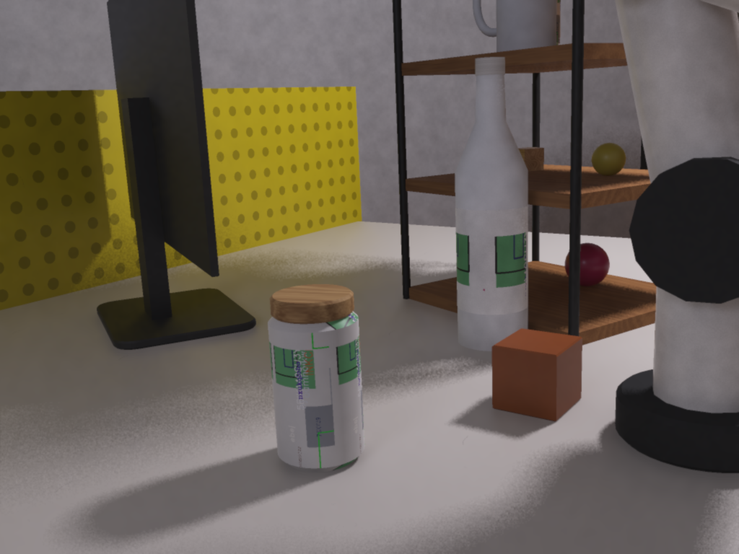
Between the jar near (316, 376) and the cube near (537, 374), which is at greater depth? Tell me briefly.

The more distant is the cube.

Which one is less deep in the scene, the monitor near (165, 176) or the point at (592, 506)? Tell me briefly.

Closer: the point at (592, 506)

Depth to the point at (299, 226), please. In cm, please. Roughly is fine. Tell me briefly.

The depth is 159 cm.

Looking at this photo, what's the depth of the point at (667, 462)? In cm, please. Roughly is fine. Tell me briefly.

About 55 cm.

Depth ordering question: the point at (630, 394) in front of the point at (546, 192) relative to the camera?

yes

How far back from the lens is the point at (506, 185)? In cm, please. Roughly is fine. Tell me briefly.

Roughly 77 cm.

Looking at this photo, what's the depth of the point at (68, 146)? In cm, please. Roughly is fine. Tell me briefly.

I'd say 114 cm.

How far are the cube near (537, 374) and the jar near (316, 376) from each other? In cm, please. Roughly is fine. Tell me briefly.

Best guess: 20 cm.

